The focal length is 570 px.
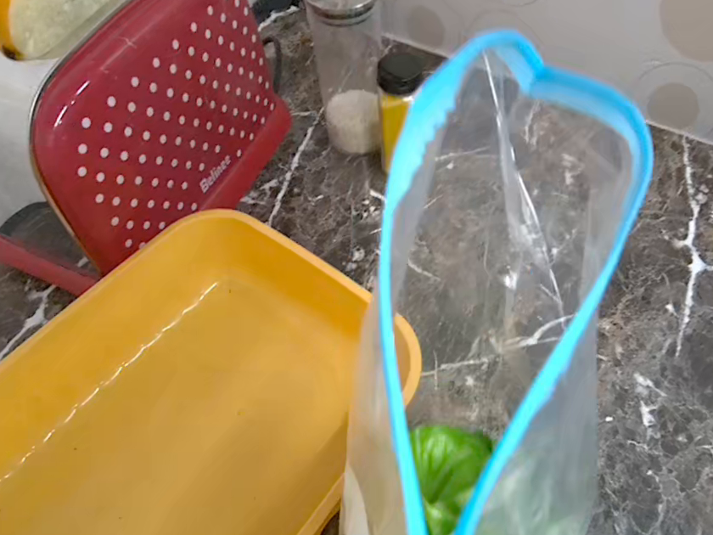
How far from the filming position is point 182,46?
477 mm

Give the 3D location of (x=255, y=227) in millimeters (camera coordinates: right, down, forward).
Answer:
(-80, -29, 481)

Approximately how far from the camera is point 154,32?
45.5cm

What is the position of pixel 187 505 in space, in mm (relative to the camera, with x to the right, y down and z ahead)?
(-121, 163, 420)

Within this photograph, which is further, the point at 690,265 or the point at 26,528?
the point at 690,265

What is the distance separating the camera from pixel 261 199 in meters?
0.602

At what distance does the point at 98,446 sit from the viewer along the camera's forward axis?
0.453 m

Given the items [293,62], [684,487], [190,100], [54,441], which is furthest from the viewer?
[293,62]

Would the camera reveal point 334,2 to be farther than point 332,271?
Yes

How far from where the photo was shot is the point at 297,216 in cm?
58.5

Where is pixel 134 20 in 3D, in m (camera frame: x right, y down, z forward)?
(-0.158, -0.166, 0.448)

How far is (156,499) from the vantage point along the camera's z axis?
16.71 inches

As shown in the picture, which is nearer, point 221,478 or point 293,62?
point 221,478

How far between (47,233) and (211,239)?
0.466 ft

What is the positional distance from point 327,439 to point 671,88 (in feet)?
1.807

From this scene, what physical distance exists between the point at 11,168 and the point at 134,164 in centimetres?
7.9

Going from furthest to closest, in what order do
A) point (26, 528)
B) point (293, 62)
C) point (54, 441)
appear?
point (293, 62) → point (54, 441) → point (26, 528)

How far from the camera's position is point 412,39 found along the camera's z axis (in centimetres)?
81.9

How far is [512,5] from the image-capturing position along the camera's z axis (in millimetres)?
699

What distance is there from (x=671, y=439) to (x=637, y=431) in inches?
1.01

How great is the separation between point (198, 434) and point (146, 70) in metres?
0.260

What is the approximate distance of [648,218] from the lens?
538 mm

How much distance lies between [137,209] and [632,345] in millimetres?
423
